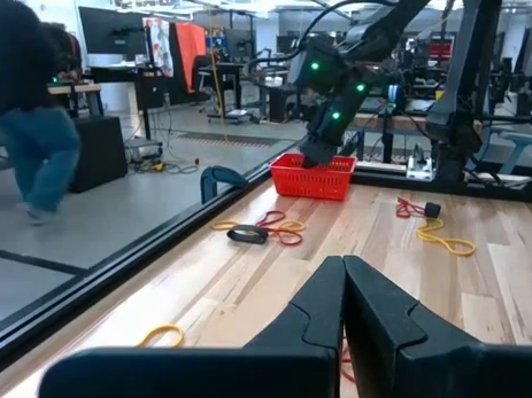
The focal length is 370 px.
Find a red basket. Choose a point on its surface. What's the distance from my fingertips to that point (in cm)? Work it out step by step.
Where the fingertips would meet: pixel (345, 274), depth: about 11.0 cm
Red basket: pixel (321, 182), depth: about 65.8 cm
Forward = object depth - fingertip depth = 65.8 - 11.0 = 54.8 cm
Right of the fingertips: about 0.7 cm
Down from the fingertips: about -6.6 cm
Distance = sqrt(forward^2 + right^2 + down^2) = sqrt(54.8^2 + 0.7^2 + (-6.6)^2) = 55.2 cm
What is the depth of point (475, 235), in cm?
54.9
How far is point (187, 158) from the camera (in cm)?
423.2
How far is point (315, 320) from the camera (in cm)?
6.7
